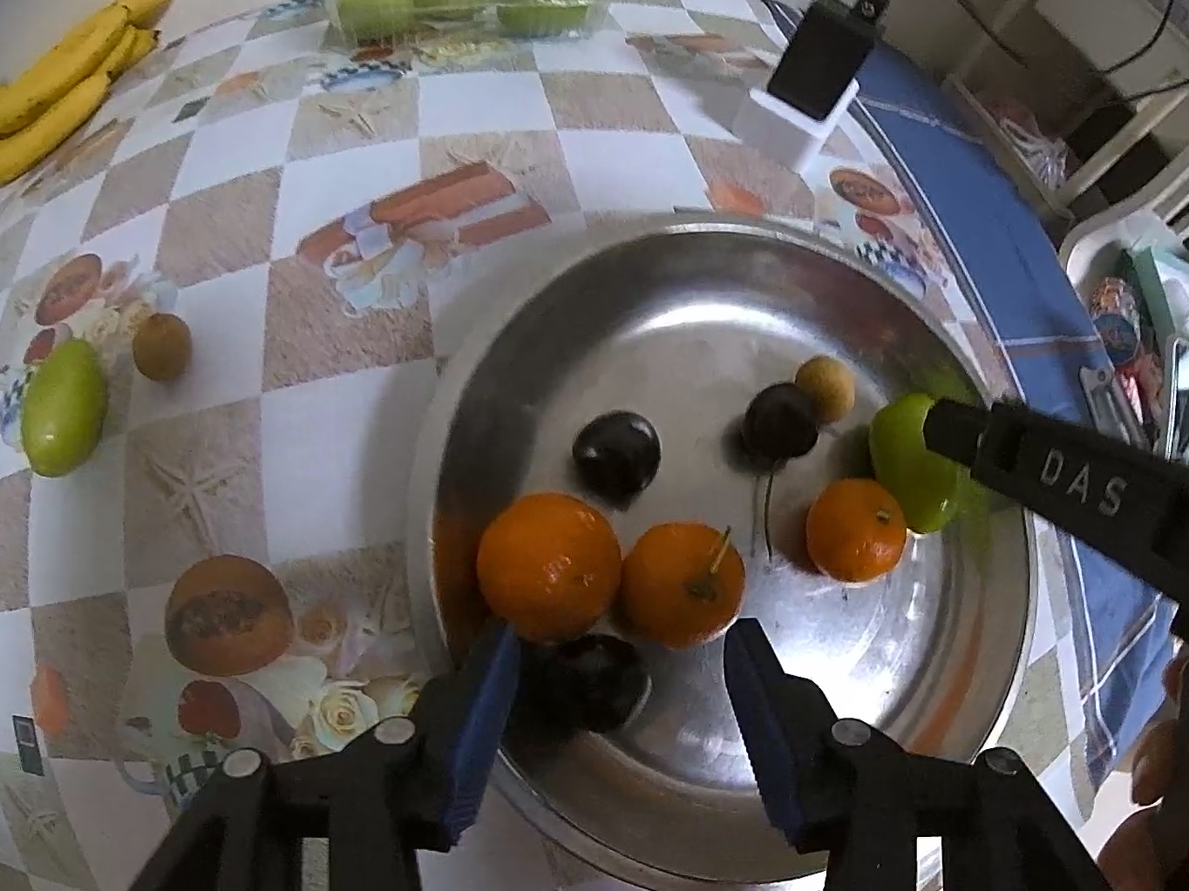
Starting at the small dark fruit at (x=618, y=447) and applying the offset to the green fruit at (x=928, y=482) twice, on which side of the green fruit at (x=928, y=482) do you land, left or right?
Right.
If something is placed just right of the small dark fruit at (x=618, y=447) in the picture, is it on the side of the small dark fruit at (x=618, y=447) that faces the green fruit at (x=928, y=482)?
Yes.
